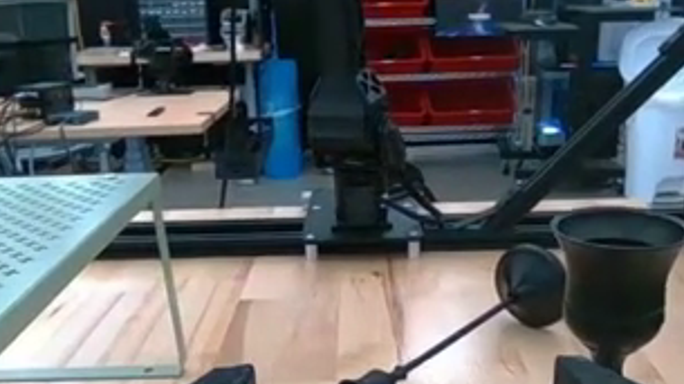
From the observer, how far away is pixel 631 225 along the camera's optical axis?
0.575 ft

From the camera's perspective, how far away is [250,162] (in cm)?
348.6

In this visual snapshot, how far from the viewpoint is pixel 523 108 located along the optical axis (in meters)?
4.37

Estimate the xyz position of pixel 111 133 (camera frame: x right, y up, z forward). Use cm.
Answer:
(-61.4, 15.2, 195.4)

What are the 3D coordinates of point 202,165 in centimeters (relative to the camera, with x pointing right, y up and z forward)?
(-64.2, 11.9, 338.3)

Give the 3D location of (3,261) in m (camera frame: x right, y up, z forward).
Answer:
(-0.153, -0.031, 0.325)

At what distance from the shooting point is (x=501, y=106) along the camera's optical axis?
439.1 cm

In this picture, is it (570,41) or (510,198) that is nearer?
(510,198)

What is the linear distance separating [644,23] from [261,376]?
151.26 inches

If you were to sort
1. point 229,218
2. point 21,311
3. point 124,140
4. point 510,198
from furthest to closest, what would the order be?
point 124,140, point 229,218, point 510,198, point 21,311

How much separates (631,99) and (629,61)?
3.38 metres

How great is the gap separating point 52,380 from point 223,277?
0.22 meters

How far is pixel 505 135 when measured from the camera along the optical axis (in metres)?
4.42

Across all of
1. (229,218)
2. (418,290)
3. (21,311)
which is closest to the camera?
(21,311)

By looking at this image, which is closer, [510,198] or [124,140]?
[510,198]

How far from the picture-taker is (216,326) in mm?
597

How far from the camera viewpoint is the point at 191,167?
332.2 cm

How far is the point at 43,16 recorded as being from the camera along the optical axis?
3.03 metres

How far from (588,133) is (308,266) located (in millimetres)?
308

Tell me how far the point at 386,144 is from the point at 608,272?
584 millimetres

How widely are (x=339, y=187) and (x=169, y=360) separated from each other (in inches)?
11.45

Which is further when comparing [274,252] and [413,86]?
[413,86]

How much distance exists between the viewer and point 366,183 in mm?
759
